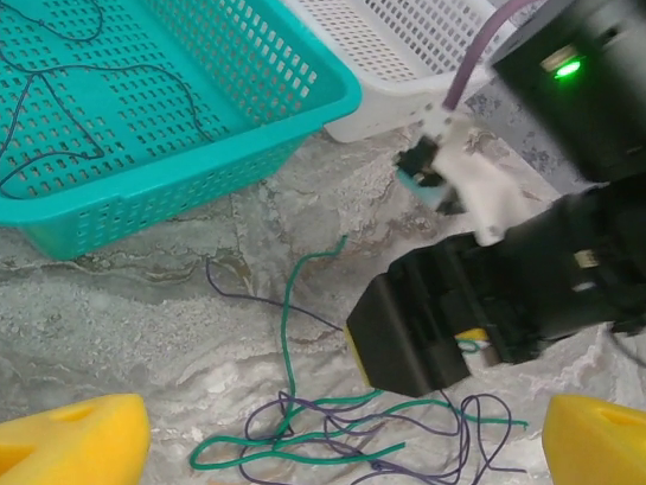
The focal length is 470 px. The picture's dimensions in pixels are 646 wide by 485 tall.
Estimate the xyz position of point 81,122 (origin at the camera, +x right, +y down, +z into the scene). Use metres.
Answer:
(-0.191, -0.095, 0.373)

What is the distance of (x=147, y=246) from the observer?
337mm

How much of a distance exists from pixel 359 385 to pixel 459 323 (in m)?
0.144

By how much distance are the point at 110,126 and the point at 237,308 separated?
0.610ft

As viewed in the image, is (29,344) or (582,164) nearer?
(582,164)

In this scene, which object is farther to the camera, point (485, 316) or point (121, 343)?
point (121, 343)

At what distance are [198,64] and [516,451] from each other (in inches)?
16.92

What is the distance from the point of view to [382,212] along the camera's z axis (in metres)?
0.430

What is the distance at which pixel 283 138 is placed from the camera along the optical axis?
0.292 m

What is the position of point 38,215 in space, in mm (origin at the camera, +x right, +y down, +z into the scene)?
(-128, -12, 211)

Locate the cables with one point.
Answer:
[344, 429]

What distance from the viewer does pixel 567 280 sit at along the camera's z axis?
0.186 m

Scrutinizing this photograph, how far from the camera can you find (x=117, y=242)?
1.085 feet

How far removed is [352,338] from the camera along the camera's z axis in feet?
0.792

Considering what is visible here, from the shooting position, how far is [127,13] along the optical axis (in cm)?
46.8

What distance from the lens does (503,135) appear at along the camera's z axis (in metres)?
0.635

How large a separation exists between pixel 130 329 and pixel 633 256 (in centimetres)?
27.7

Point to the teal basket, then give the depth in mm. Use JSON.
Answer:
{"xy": [298, 66], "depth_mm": 370}

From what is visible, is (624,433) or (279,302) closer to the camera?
(624,433)

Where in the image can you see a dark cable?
(96, 68)
